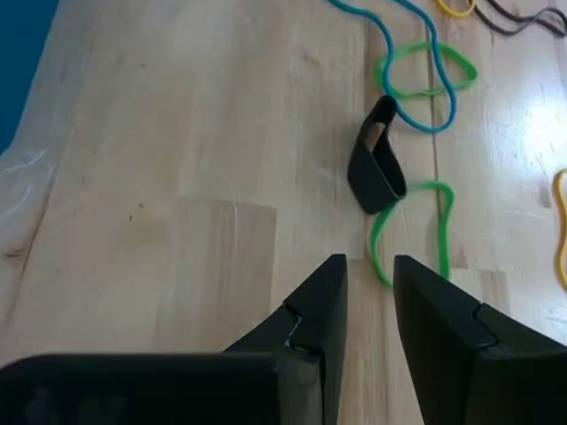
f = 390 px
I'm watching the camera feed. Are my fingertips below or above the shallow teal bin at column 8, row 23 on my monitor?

In the frame, the fingertips are below the shallow teal bin at column 8, row 23.

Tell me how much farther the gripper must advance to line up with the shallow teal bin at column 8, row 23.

Approx. 0.074 m.

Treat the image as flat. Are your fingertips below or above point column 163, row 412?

The fingertips appear above point column 163, row 412 in the image.

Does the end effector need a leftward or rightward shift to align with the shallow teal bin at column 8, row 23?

That's left.

